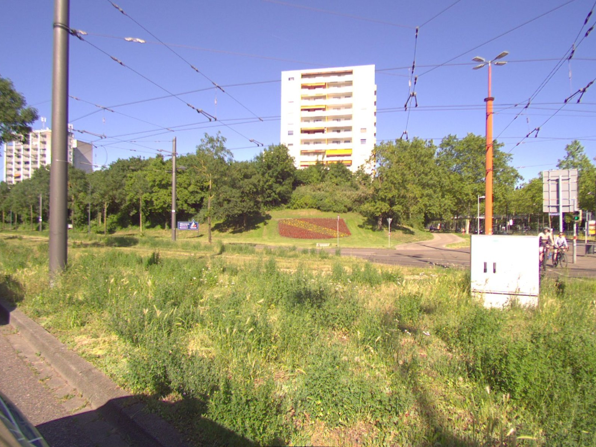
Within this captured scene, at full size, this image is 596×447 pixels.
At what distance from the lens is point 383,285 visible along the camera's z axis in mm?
9304

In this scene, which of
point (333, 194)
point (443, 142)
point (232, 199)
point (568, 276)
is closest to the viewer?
point (568, 276)

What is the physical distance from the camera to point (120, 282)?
6.91 metres

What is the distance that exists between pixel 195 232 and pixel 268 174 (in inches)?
511

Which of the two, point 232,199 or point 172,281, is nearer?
point 172,281

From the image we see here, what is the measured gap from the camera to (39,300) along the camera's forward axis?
659 cm

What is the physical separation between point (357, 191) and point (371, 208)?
48.1ft

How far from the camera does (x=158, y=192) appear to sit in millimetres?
53185

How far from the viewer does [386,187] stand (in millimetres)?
44097

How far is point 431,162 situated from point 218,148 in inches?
2267

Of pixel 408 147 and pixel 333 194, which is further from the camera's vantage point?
pixel 408 147

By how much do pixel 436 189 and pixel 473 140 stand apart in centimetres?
1164

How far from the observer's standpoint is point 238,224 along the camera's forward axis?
168ft

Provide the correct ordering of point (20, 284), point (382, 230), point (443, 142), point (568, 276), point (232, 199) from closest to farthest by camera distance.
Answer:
1. point (20, 284)
2. point (568, 276)
3. point (232, 199)
4. point (382, 230)
5. point (443, 142)

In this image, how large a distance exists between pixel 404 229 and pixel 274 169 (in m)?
20.7

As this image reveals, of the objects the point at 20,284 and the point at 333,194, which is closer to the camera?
the point at 20,284

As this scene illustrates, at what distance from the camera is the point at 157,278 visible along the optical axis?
8258 millimetres

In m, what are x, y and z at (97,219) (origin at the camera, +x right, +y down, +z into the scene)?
(-39.34, -0.86, 73.26)

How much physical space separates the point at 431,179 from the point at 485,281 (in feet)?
218

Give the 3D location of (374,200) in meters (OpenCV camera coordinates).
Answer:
(9.56, -2.79, 46.31)

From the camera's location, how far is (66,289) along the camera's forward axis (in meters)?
7.30

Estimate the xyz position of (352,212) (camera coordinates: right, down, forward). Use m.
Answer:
(7.91, -1.52, 54.30)

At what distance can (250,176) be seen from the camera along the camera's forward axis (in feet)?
153
